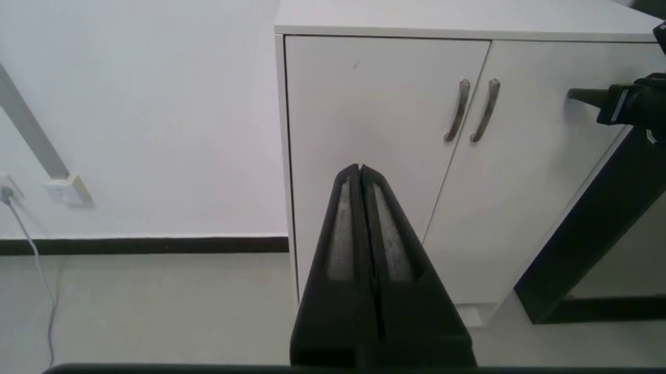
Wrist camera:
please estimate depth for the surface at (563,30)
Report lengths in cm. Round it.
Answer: 36cm
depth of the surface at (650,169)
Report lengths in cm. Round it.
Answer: 54cm
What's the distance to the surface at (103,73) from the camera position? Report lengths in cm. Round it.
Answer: 61cm
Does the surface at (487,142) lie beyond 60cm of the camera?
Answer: No
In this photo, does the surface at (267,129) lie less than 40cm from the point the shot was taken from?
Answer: No
